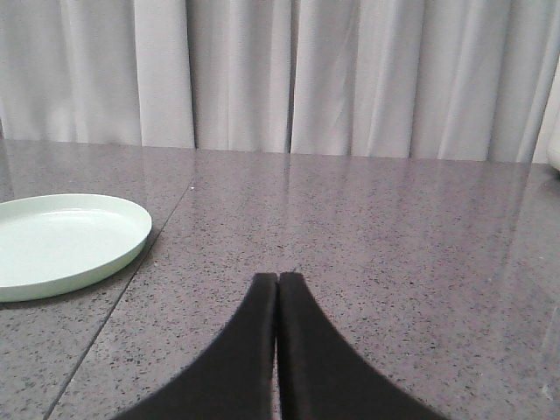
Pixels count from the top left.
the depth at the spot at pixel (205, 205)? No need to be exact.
51cm.
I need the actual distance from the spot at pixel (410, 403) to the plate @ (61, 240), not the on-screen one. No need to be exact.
41cm.
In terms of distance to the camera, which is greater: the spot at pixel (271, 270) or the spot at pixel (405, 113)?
The spot at pixel (405, 113).
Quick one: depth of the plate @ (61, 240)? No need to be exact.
41cm.
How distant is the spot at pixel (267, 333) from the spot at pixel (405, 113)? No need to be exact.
70cm.
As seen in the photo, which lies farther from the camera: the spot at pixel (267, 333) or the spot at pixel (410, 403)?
The spot at pixel (267, 333).
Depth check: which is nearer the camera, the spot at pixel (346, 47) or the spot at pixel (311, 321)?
The spot at pixel (311, 321).
